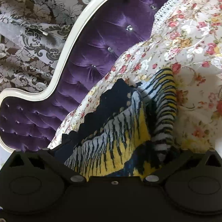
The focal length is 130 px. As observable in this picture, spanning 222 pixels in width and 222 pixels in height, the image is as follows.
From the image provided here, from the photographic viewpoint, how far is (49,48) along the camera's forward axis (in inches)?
15.58

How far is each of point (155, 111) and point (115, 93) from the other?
9.8 centimetres

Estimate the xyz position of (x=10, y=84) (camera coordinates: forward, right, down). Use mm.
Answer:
(592, -618, -165)

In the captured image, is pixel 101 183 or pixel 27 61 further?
pixel 27 61

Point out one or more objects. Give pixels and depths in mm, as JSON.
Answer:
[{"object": "floral bedspread", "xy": [216, 77], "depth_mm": 99}]

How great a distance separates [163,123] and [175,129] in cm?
1.9

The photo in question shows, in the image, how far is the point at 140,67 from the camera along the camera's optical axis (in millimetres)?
247

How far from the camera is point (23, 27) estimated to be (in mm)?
303

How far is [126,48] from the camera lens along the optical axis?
349 mm

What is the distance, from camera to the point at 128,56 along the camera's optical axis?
0.33m

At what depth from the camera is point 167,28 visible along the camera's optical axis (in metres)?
0.22

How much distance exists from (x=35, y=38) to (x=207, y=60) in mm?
503

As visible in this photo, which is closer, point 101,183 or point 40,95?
point 101,183

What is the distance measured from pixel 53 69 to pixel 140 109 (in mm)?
496

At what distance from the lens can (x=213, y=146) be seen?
8.0cm

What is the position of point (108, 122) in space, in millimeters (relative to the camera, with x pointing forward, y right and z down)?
(199, -4, 17)

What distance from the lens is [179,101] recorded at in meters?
0.13

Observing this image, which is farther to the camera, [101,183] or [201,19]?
[201,19]
